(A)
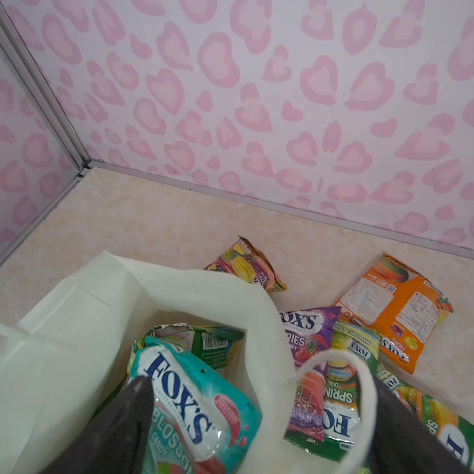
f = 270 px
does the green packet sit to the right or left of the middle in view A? right
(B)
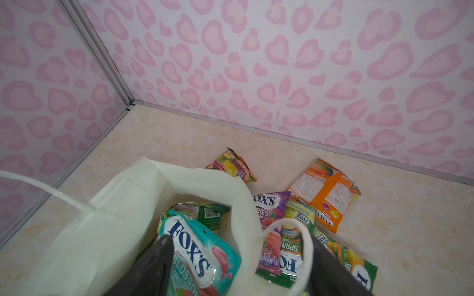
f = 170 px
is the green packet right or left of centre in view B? right
